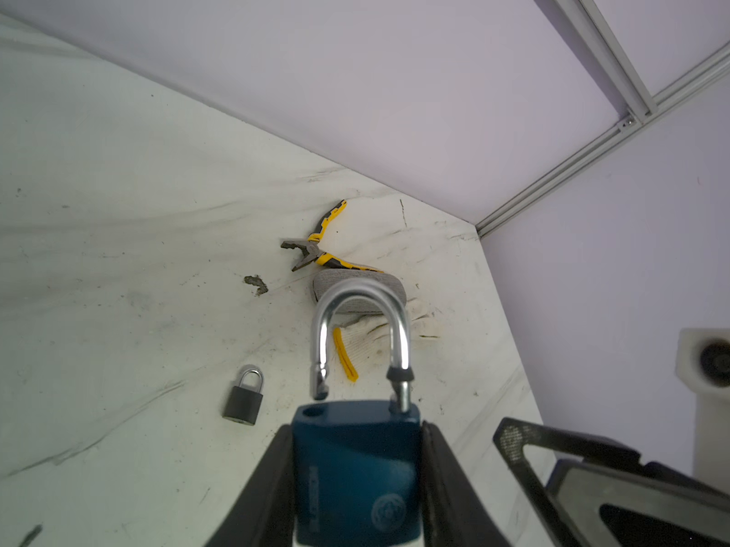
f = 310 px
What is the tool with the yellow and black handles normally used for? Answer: It is normally used for gripping, bending or cutting things.
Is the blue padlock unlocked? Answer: Yes, it is unlocked.
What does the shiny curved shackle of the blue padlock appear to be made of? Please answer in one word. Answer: Metal
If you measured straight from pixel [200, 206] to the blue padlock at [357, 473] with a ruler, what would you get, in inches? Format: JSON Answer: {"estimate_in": 15}
